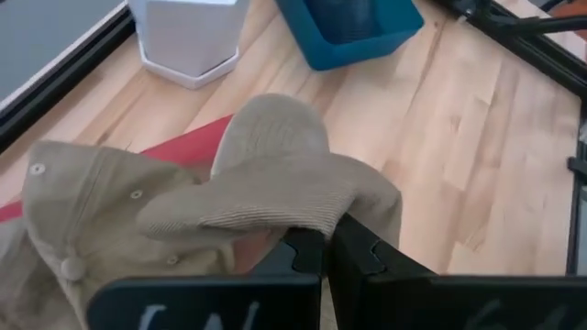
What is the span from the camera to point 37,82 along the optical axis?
1.057ft

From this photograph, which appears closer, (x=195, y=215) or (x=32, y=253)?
(x=195, y=215)

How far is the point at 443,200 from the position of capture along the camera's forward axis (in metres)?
0.441

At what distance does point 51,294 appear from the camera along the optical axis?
0.221 metres

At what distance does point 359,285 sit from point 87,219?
8.89 inches

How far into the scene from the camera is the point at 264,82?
42.0 cm

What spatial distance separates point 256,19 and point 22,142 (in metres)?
0.335

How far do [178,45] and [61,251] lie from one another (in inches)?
8.94

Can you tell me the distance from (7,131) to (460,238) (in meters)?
0.569

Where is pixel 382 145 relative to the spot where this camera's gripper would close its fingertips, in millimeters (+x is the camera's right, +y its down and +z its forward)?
(119, -53, 332)

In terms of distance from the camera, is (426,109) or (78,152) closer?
(78,152)

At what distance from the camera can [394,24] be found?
1.616 ft

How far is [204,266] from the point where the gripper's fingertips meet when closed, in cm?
16.3

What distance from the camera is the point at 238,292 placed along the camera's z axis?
1.35 inches

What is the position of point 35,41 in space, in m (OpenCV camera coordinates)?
(-0.301, -0.146, 0.339)

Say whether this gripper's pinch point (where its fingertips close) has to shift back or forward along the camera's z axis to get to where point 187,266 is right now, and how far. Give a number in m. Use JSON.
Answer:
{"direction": "forward", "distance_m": 0.122}

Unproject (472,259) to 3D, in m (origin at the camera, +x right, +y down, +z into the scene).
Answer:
(0.254, 0.132, 0.422)

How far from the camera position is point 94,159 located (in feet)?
0.724

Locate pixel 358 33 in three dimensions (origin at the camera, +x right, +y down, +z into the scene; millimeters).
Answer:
(95, -205, 451)

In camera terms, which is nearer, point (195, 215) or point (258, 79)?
point (195, 215)

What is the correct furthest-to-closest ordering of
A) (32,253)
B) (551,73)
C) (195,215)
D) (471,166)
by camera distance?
(551,73), (471,166), (32,253), (195,215)

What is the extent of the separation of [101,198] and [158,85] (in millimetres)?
204

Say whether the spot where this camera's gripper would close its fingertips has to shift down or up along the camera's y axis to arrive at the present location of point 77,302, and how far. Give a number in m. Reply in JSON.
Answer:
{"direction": "down", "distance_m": 0.072}

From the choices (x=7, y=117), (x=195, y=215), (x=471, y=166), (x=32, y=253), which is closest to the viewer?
(x=195, y=215)

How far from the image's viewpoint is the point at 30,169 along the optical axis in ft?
0.668

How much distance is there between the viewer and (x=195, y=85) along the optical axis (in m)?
0.379

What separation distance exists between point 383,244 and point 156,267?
0.671 ft
